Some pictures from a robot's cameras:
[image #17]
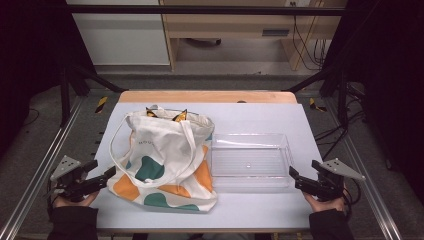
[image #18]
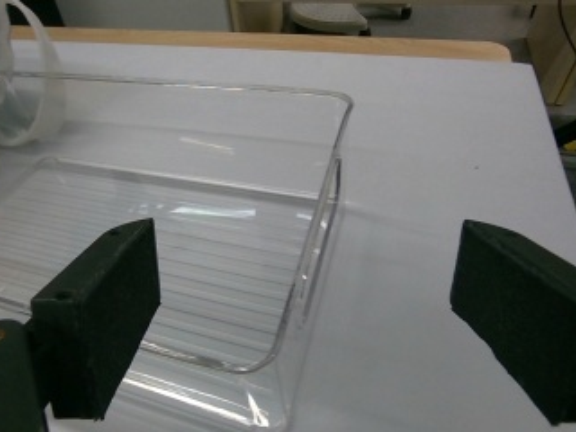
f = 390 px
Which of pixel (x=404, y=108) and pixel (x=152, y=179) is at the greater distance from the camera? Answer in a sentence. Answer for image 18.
Pixel (x=404, y=108) is further away.
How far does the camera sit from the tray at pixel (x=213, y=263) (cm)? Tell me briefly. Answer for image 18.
About 23.1 centimetres from the camera.
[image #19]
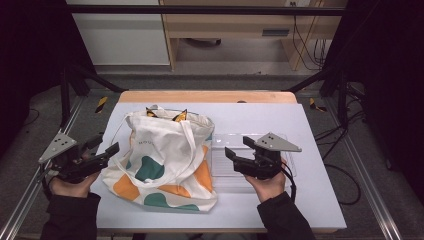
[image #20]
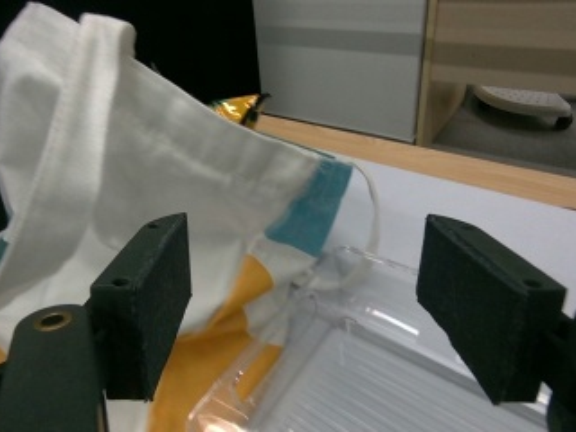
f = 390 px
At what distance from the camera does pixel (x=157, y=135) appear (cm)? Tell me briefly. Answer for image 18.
Close to 33.3 centimetres.
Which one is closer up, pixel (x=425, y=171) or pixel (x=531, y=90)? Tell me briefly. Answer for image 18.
Pixel (x=425, y=171), I think.
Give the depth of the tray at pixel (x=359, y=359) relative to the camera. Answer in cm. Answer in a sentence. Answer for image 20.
That's 28.9 centimetres.
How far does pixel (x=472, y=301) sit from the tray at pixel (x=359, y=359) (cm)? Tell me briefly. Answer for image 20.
Roughly 22.3 centimetres in a straight line.
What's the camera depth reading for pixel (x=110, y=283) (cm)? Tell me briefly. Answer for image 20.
About 6.9 centimetres.
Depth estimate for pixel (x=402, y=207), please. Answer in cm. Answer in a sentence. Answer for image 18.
I'd say 25.5 centimetres.
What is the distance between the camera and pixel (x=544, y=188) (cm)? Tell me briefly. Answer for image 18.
Around 26.0 centimetres.
